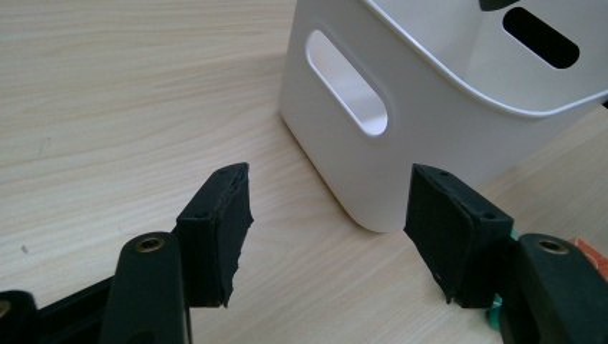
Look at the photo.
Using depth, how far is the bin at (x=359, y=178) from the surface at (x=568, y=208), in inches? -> 10.7 inches.
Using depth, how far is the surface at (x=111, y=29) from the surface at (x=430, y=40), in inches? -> 13.8 inches.
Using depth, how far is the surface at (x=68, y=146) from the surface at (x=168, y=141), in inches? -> 2.8 inches.
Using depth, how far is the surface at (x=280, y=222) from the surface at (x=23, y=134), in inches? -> 8.0 inches.
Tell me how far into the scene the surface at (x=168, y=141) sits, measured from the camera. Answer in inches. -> 10.0 inches.
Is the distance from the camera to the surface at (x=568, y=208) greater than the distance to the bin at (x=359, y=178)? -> Yes.
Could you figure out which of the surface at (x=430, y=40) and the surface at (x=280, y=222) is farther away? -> The surface at (x=430, y=40).
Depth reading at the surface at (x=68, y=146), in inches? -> 9.1 inches.
